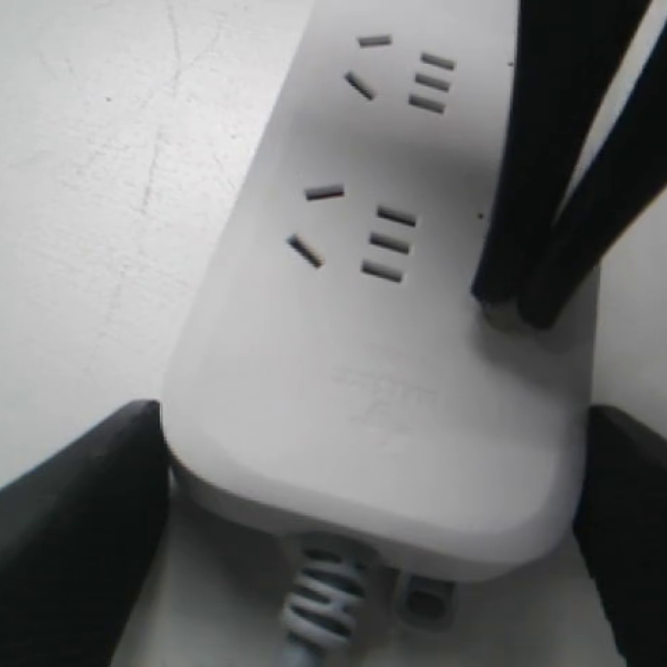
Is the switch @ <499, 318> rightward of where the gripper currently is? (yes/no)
yes
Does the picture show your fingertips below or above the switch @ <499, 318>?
below
